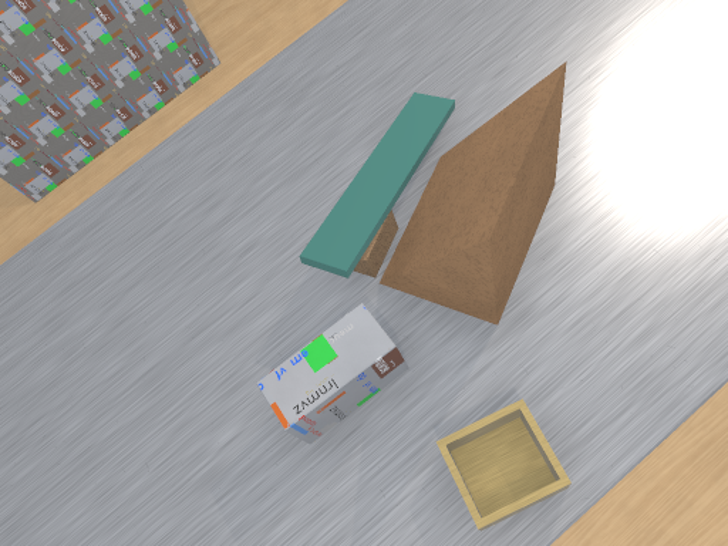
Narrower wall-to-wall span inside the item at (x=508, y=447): 5.8 centimetres
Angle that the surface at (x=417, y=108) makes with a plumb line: 76°
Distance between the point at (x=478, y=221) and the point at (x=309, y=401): 19.6 centimetres
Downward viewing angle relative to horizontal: 61°
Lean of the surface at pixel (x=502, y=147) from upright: 36°
